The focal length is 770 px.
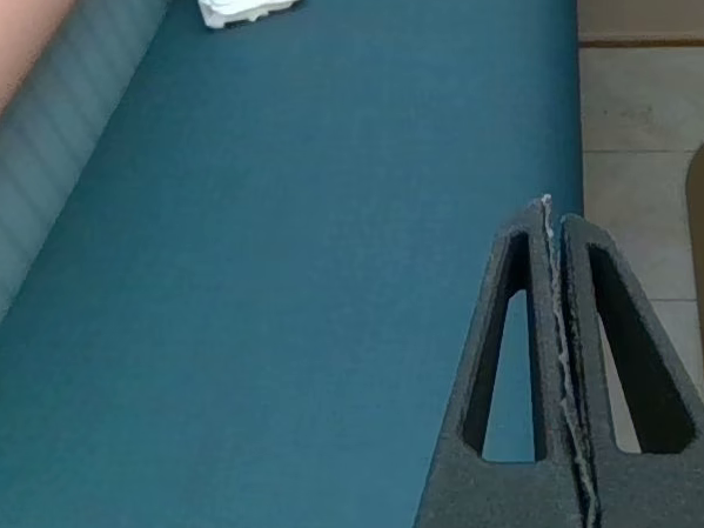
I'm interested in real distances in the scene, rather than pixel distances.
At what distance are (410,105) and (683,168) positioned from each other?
77.4 cm

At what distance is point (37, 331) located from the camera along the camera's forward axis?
28.28 inches

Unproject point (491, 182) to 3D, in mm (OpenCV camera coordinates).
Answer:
(133, -76, 713)

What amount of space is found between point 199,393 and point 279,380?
0.06 m

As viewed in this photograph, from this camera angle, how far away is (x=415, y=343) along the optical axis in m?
0.62

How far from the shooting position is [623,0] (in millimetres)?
1504

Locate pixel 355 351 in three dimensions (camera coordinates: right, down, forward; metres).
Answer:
(0.006, 0.070, 0.628)

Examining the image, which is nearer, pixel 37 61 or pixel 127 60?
pixel 37 61

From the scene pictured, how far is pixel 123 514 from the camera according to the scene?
1.937 ft

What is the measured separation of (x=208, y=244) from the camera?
739 millimetres

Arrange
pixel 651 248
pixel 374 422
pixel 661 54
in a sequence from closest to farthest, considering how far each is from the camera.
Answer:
pixel 374 422, pixel 651 248, pixel 661 54

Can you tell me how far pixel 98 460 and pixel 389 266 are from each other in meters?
0.27

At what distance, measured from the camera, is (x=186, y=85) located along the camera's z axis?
2.967 feet

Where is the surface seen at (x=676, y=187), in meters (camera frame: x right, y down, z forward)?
(0.592, -0.140, 1.332)

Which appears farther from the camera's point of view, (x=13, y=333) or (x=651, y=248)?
(x=651, y=248)

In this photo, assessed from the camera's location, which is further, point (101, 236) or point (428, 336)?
point (101, 236)

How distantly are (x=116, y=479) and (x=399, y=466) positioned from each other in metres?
0.21

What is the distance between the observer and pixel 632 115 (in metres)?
1.48

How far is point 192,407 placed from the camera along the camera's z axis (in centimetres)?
63.1

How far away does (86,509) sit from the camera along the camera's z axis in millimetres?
600

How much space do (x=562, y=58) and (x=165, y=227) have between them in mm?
447

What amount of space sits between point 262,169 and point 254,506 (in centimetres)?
34.4

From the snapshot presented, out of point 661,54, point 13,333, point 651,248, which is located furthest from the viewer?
point 661,54
